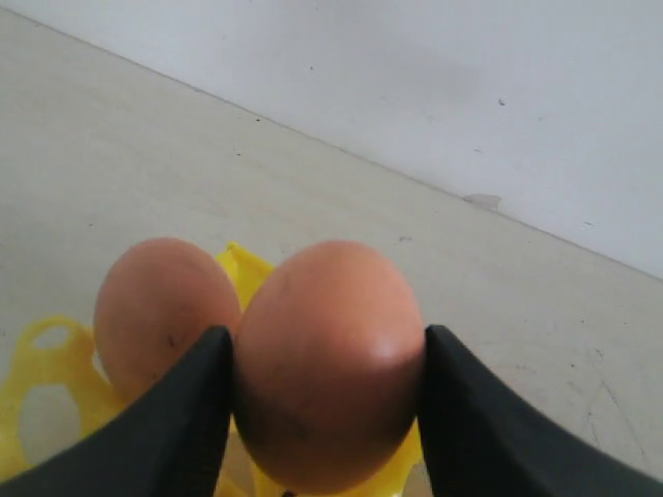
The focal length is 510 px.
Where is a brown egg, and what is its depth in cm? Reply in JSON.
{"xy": [329, 339], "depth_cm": 9.2}
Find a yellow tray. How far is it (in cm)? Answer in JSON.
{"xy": [65, 364], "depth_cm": 14.7}
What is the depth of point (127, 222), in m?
0.257
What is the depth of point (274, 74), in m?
0.342
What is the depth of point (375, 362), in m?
0.093
